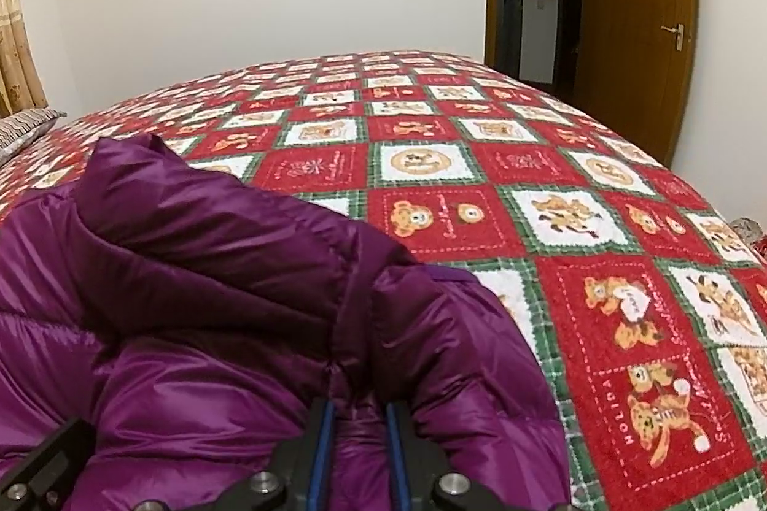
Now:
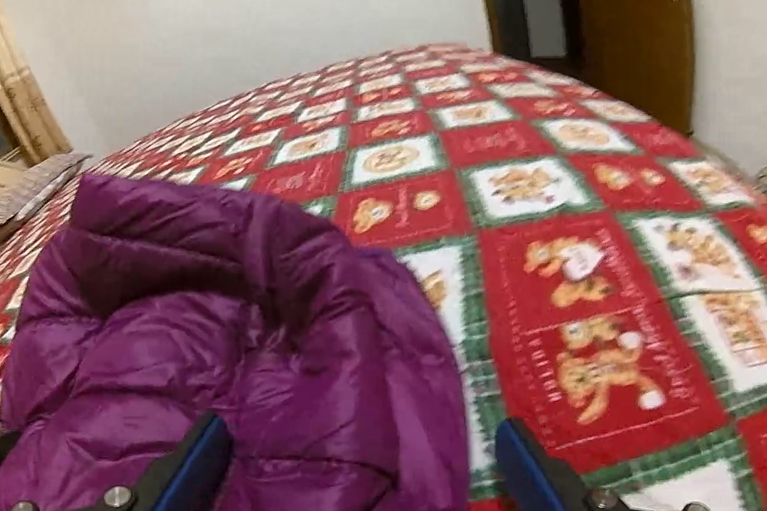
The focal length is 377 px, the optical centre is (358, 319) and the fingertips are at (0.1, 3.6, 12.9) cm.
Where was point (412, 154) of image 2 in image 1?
[444, 160]
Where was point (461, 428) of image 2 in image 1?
[566, 476]
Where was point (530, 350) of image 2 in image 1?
[604, 391]
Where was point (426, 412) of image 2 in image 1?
[539, 471]
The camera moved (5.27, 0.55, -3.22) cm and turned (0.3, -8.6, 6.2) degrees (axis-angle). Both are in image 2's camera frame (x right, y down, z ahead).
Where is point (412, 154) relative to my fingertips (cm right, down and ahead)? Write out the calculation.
Same point in image 1: (444, 160)
Lens distortion: small
With the camera's turn undone = (444, 160) rotated by (-0.3, 8.6, -6.2) degrees = (487, 144)
Parallax in x = 487 − 412 = 75 px
Pixels from centre = 487 − 358 = 129 px
Depth = (focal length × move right − pixels from centre × move ahead) / parallax = (377 × 5.27 − 129 × (-3.22)) / 75 = (1986.79 − (-415.38)) / 75 = 2402.17 / 75 = 32.0 cm
Right of the camera ≈ 5.0 cm
Down from the camera ≈ -15.1 cm
From the fingertips = (right, down, depth) − fingertips = (5.0, -15.1, 32.0) − (0.1, 3.6, 12.9) = (4.9, -18.7, 19.1) cm
Between the fingers? no
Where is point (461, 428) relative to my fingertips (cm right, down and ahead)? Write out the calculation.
Same point in image 1: (566, 476)
Lens distortion: too large to triangulate
Depth by eye ≈ 12.2 cm
Right of the camera ≈ 3.5 cm
Down from the camera ≈ 3.7 cm
From the fingertips = (right, down, depth) − fingertips = (3.5, 3.7, 12.2) − (0.1, 3.6, 12.9) = (3.4, 0.1, -0.7) cm
Between the fingers? maybe
